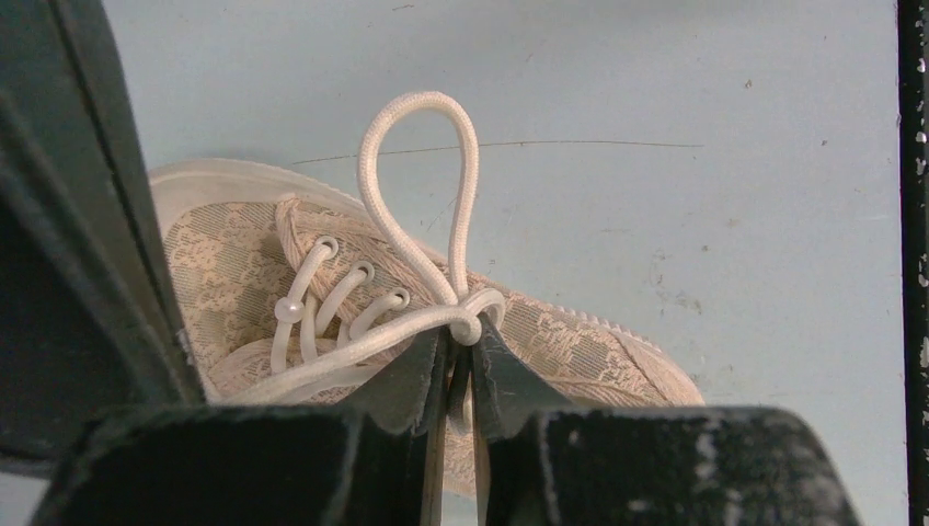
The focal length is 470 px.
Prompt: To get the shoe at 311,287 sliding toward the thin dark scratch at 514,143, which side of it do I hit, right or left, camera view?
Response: left

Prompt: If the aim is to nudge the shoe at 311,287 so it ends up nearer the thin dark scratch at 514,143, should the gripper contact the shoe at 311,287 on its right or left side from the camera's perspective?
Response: left

